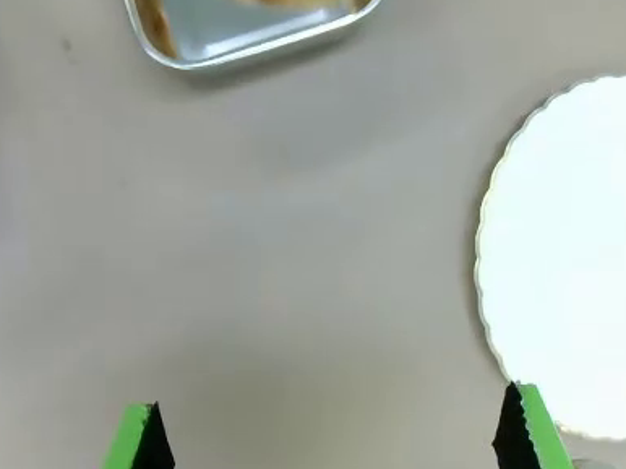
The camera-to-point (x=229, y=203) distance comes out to 322 millimeters.
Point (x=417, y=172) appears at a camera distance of 329 millimeters.
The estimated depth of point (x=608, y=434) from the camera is 320 millimeters.
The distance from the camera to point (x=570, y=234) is 326 millimeters.
